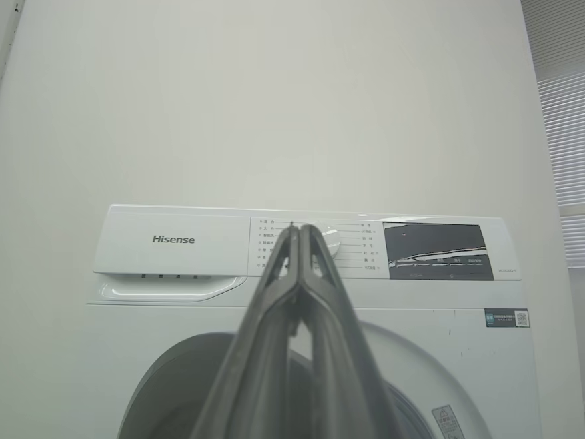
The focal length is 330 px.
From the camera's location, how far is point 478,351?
0.44 meters

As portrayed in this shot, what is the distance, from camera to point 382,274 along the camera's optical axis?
466 millimetres

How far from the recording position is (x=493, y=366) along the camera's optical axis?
0.44 meters

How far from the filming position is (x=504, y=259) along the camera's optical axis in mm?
489

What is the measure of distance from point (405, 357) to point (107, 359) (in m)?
0.38

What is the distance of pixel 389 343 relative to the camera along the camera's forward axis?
441 millimetres

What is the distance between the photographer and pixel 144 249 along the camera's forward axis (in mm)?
446

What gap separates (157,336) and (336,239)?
0.880ft

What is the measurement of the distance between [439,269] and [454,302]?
50mm

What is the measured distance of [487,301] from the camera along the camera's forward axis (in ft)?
1.52

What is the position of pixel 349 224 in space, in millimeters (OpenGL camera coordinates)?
(85, -8, -487)

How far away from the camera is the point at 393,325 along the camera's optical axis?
44.4 cm

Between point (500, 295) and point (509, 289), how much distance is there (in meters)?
0.02

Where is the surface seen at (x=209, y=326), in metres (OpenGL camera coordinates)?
(-0.108, -0.139, -0.428)

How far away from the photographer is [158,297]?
17.03 inches

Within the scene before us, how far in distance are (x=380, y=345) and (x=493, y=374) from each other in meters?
0.16

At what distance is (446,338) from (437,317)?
0.099 ft

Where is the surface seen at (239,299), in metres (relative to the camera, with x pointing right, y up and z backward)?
(-0.070, -0.106, -0.440)
